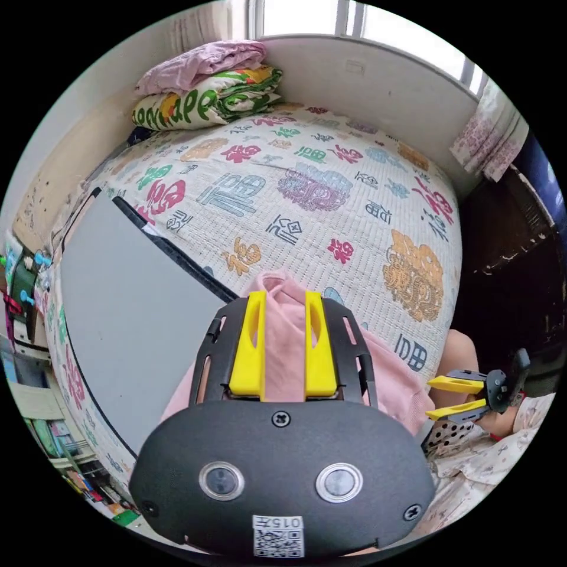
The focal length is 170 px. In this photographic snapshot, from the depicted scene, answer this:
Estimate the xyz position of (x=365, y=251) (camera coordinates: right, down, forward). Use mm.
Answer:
(196, -96, 377)

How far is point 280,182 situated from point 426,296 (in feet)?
1.745

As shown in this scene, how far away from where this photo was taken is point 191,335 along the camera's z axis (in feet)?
0.932

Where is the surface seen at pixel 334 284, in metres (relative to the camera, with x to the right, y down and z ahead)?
(0.104, -0.011, 0.348)

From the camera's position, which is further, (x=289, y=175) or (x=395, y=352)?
(x=289, y=175)

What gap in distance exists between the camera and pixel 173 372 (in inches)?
10.33

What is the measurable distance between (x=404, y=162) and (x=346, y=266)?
0.780 meters

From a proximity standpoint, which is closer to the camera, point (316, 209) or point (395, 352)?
point (395, 352)

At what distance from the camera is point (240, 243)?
0.372m

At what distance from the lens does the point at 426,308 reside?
0.336 m

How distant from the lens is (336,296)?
1.116 feet

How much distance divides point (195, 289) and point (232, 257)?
109mm

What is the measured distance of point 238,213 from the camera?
0.401m

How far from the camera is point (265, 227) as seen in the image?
0.387 m

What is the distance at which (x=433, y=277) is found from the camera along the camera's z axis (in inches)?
14.40

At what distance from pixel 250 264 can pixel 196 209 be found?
255 millimetres

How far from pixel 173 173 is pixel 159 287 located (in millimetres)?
522

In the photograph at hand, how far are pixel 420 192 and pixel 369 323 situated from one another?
0.630 meters

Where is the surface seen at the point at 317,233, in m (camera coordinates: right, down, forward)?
(0.077, -0.139, 0.389)

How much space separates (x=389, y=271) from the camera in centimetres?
36.2
